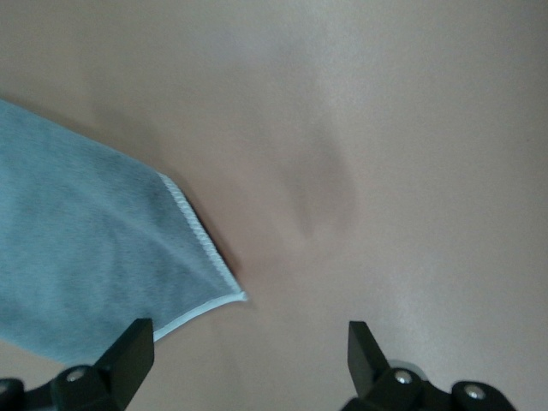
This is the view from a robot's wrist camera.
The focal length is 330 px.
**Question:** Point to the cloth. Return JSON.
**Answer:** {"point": [95, 256]}

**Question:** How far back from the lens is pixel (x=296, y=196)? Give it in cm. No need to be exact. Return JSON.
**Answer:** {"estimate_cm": 23}

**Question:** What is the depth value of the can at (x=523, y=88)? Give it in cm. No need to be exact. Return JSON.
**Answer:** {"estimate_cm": null}

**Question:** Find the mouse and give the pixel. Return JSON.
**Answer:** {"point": null}

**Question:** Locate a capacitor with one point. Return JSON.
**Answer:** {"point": null}

